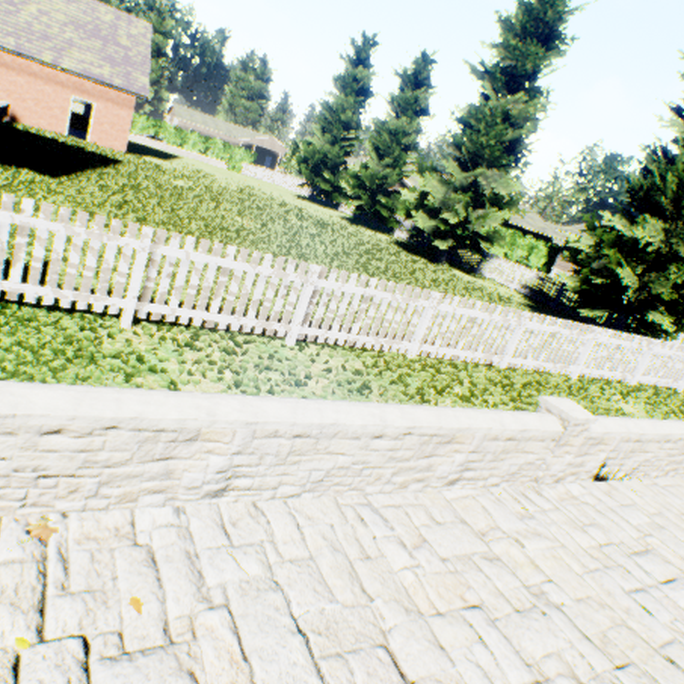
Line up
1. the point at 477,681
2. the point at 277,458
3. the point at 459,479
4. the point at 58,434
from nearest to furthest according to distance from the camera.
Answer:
the point at 58,434
the point at 477,681
the point at 277,458
the point at 459,479

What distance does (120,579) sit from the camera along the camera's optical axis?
288cm

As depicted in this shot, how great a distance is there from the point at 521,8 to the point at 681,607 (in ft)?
78.2

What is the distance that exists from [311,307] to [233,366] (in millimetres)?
1876

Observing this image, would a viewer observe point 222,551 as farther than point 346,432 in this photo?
No

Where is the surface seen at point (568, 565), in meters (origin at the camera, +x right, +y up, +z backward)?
(2.01, -1.98, -4.70)

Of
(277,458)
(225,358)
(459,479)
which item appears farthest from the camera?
(225,358)

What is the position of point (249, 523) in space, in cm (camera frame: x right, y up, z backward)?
(-71, -134, -368)

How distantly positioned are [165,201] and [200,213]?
50.3 inches

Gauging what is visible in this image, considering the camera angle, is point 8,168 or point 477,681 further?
point 8,168

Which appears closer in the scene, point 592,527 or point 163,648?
point 163,648

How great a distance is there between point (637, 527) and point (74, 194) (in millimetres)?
13734

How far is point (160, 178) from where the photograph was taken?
65.4ft

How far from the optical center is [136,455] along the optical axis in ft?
10.5

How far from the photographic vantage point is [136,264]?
5.83 meters

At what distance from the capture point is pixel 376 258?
19.5 metres

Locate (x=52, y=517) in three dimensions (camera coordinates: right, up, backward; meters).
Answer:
(-1.88, -1.12, -3.07)

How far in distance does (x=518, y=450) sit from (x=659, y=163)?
1473 centimetres

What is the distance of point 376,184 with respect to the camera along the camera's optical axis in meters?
29.6

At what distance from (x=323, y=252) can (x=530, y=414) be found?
11846 millimetres

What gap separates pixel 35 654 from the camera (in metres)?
2.36

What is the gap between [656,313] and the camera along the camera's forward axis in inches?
635

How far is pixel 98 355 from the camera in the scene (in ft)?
17.1
